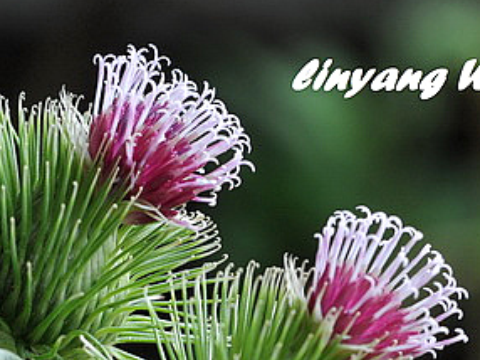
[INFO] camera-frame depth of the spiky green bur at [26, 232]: 20 cm.
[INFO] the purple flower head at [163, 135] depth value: 20 cm.
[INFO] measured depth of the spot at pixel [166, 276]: 20 cm.
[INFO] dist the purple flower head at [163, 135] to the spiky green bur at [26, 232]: 2 cm.
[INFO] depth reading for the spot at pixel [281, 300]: 19 cm.
